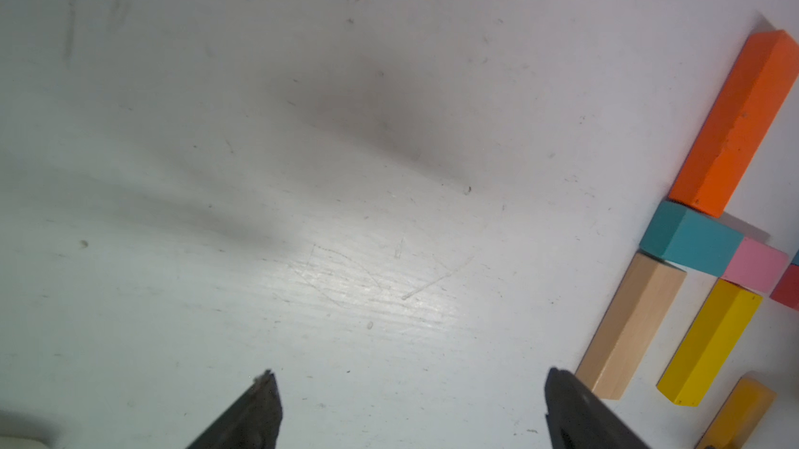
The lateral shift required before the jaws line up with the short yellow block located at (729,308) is 8 inches to the right.
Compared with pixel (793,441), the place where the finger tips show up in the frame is higher.
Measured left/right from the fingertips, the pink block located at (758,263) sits 9 inches to the right.
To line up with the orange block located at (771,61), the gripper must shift right.
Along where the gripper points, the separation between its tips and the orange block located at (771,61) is 4 inches.
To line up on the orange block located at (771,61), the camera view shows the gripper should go up.
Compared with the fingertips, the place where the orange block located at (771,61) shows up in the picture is higher.
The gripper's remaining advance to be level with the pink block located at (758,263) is 4 inches.
